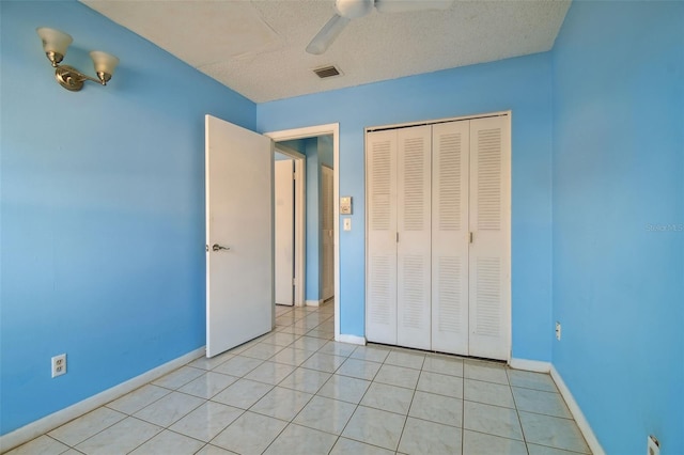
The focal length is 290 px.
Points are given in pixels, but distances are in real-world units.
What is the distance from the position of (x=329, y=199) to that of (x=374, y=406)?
10.3 ft

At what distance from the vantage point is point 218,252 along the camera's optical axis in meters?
2.49

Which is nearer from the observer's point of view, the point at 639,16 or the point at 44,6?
the point at 639,16

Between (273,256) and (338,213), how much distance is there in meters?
0.94

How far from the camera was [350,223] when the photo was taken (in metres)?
2.80

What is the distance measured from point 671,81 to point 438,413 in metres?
1.83

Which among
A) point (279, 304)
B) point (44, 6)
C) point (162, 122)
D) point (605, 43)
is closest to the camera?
point (605, 43)

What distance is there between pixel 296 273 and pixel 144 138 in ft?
8.32

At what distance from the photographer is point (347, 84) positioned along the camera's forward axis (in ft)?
9.05

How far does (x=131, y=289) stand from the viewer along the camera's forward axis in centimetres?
200

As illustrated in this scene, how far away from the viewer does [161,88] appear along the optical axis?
2.21m

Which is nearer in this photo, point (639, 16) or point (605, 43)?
point (639, 16)

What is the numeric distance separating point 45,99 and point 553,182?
3.32 metres

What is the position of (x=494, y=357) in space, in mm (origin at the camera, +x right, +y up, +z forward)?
(1255, -1070, 2352)

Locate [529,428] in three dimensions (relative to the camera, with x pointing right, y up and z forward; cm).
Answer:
(104, -111, 158)

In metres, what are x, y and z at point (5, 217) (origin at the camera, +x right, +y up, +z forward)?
(-1.71, 0.05, 1.45)

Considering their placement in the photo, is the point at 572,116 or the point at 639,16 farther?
the point at 572,116

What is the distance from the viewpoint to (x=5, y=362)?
4.76ft

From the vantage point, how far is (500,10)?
5.83 feet

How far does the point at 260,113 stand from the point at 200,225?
1475 mm

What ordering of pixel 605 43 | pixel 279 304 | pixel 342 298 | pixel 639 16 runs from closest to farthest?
pixel 639 16 < pixel 605 43 < pixel 342 298 < pixel 279 304

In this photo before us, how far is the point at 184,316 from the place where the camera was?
241 cm

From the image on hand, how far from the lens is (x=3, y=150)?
145 cm
